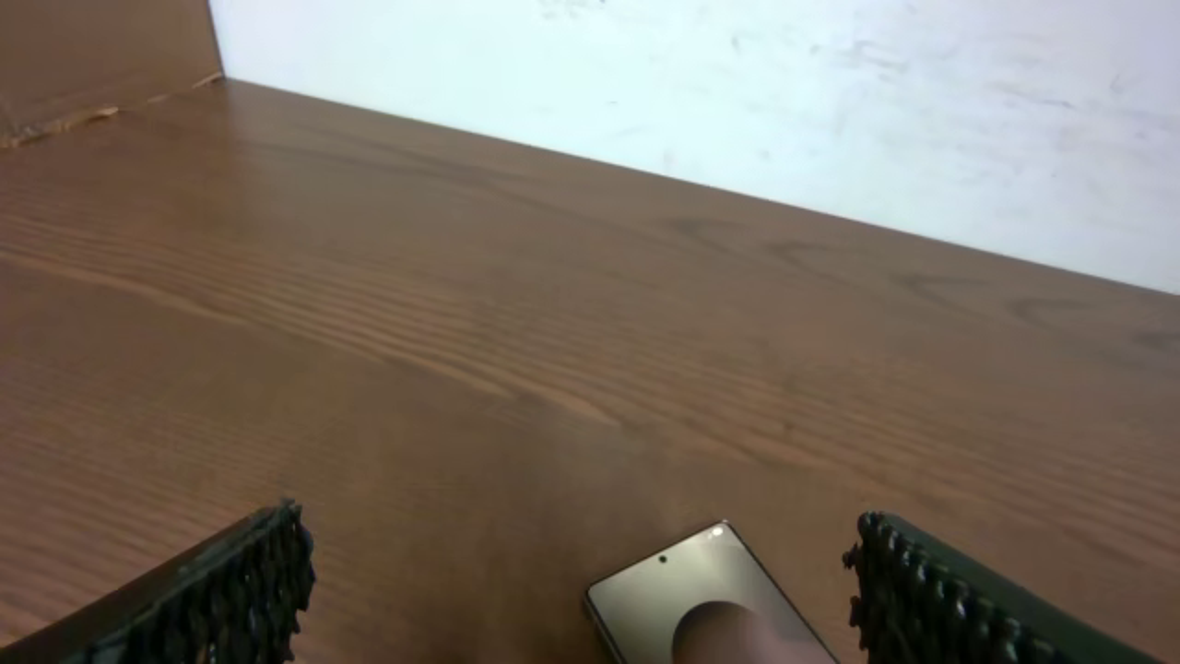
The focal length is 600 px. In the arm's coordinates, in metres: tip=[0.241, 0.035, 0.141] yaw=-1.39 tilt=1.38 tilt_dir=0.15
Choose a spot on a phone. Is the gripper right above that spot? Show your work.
Phone: pixel (692, 609)
Spot straight below the gripper: below the picture
Offset right in the picture ≈ 0.063 m
Offset up in the picture ≈ 0.069 m
Picture right, in the arm's axes = (cos(yaw), sin(yaw)) = (cos(-1.39), sin(-1.39)) = (0.180, -0.984)
Picture up, in the arm's axes = (-sin(yaw), cos(yaw)) = (0.984, 0.180)
Move = offset right × picture right + offset up × picture up = 0.063 × (0.180, -0.984) + 0.069 × (0.984, 0.180) = (0.079, -0.050) m
New position = tip + move = (0.241, 0.035) + (0.079, -0.050) = (0.320, -0.015) m
Distance to move = √(0.079² + (-0.050)²) = 0.093 m
Lined up (within 0.02 m)? 0.093 ≥ 0.02, so no
